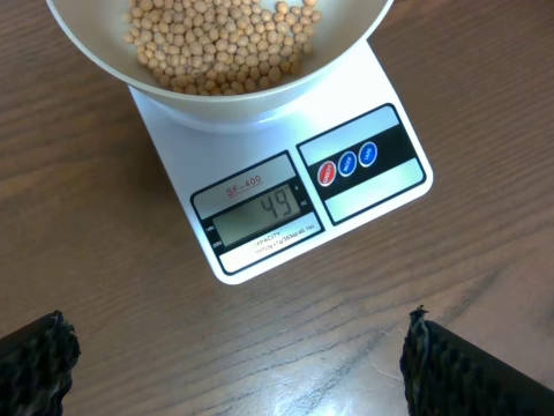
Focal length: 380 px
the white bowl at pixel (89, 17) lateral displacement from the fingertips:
left 78 millimeters
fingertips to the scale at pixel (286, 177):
150 millimeters
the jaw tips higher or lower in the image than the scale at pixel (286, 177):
lower
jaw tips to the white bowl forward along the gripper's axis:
145 millimeters
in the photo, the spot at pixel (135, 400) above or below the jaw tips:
below
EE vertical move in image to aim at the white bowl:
up
